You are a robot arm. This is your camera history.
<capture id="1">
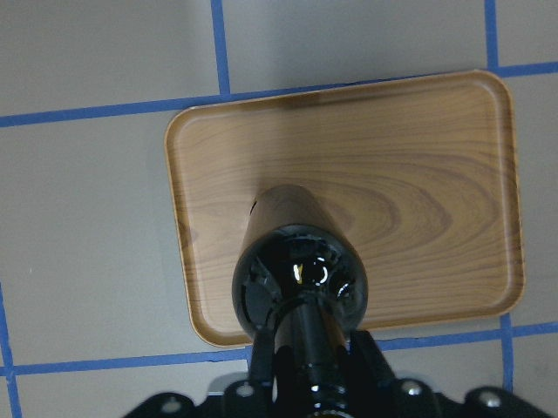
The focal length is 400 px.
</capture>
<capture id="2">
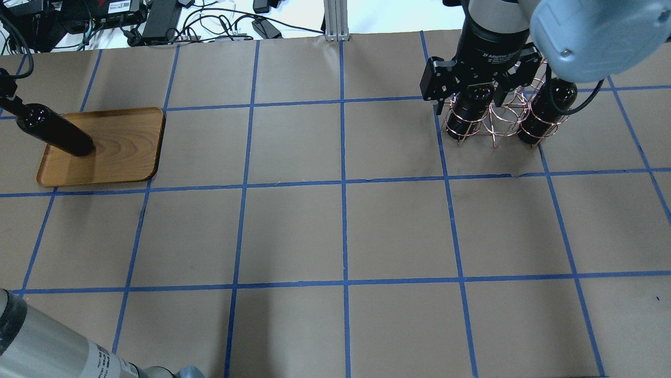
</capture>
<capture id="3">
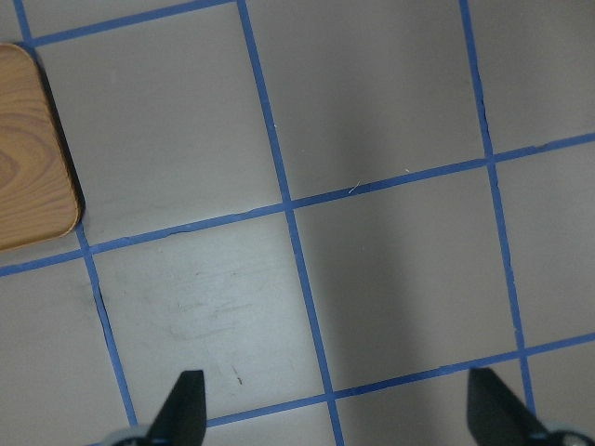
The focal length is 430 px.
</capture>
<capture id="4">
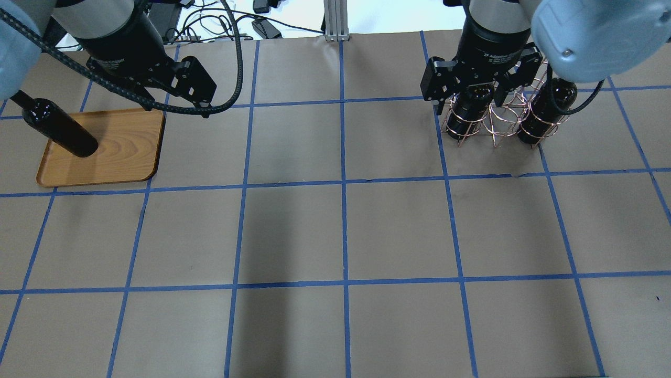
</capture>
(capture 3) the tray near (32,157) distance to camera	48.4 centimeters
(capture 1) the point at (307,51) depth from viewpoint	36.3 centimeters
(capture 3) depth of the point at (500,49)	48.5 centimeters
